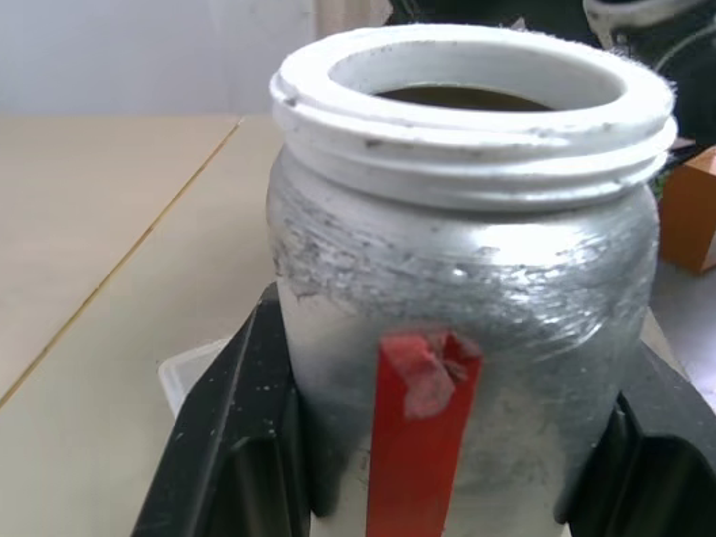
the spot at (627, 429) depth value - 62 mm
the spot at (235, 342) camera depth - 73 mm
the spot at (354, 288) distance from viewpoint - 55 mm
distance from camera to the spot at (354, 240) - 54 mm
the spot at (320, 440) z distance from camera - 66 mm
range the spot at (354, 288) to the spot at (235, 342) - 26 mm
direct distance the spot at (610, 475)–the spot at (354, 240) - 43 mm
the spot at (610, 475) range from camera - 64 mm
